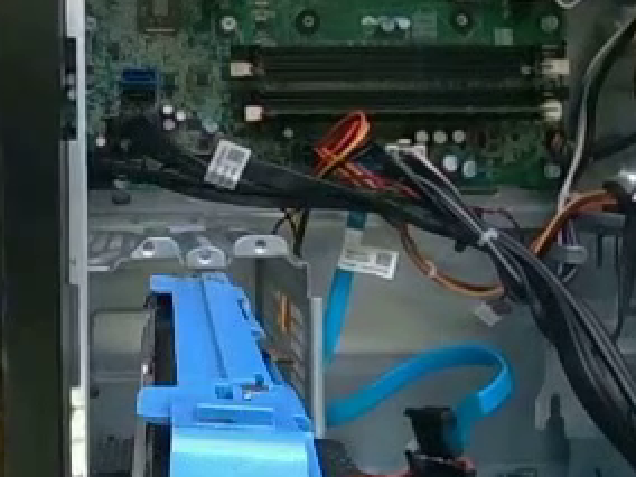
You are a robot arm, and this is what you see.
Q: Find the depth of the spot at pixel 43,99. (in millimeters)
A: approximately 254 millimeters
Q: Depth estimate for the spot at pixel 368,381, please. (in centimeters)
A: approximately 46.5 centimeters
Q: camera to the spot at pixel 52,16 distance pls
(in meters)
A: approximately 0.252 meters
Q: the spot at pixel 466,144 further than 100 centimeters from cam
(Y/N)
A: N
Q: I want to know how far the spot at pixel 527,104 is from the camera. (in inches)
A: approximately 17.3 inches
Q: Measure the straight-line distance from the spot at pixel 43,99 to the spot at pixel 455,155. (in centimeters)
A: approximately 23.7 centimeters
